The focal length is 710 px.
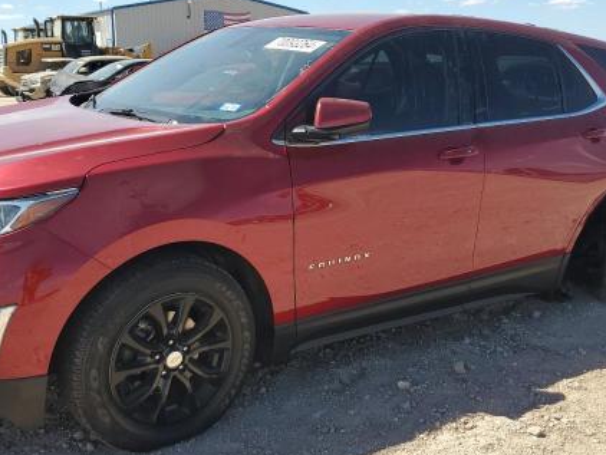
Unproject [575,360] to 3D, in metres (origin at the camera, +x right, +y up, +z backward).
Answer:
(1.49, -0.73, -3.92)

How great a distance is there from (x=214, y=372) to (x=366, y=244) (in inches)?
35.9

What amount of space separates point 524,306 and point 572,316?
29cm

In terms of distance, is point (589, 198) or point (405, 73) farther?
point (589, 198)

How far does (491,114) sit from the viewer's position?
3.81 meters

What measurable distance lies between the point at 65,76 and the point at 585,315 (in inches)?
581

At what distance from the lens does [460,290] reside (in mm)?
3789

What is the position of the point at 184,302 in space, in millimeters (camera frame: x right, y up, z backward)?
(-473, -298, -2783)

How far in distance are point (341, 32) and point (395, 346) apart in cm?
171

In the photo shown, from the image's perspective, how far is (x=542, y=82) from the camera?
13.6 ft

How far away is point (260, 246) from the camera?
9.56 ft

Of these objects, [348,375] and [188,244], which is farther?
[348,375]

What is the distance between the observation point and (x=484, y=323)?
4.34 m

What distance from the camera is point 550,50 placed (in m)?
4.31

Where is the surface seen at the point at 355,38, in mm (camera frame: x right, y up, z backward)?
(243, 888, -3367)

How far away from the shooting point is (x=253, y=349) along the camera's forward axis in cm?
309

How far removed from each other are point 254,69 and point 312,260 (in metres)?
0.99

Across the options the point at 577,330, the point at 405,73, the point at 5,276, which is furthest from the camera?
the point at 577,330

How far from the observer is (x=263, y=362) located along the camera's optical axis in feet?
10.6

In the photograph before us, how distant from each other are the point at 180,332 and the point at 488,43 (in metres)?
2.33

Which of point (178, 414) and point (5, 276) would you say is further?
point (178, 414)

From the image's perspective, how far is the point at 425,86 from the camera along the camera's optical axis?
142 inches

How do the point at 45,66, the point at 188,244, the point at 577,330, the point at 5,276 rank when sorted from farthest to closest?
the point at 45,66
the point at 577,330
the point at 188,244
the point at 5,276
